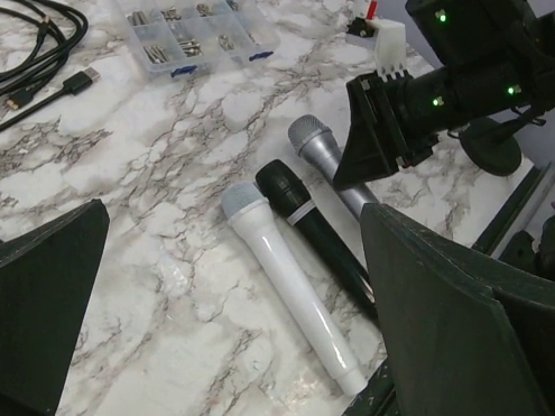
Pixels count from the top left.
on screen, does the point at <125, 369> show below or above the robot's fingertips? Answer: below
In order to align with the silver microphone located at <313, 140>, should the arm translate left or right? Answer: right
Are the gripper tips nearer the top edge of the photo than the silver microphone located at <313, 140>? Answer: no
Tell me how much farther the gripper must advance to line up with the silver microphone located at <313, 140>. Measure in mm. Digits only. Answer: 258
